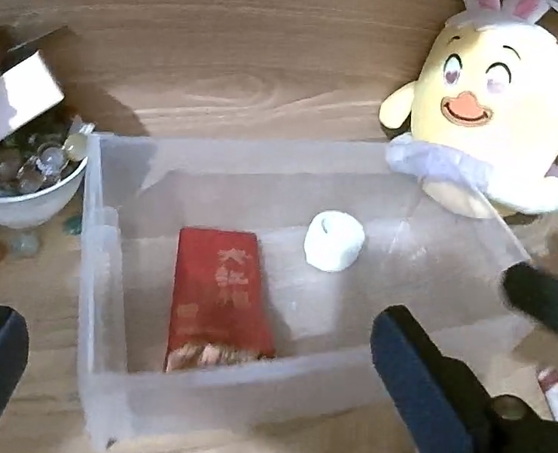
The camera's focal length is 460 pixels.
how far away is point <251, 296> from the camera in this shot
(Unit: cm) Just the number.
28.0

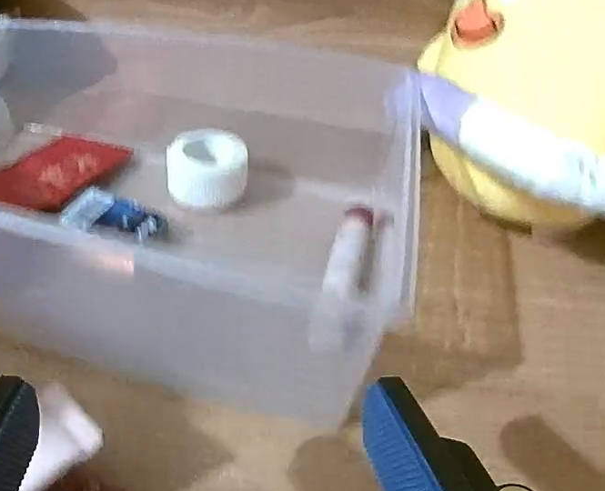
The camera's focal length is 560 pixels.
how far away is point <548, 448> from the camera in this shot
(Unit: cm) Just the number.
20.0

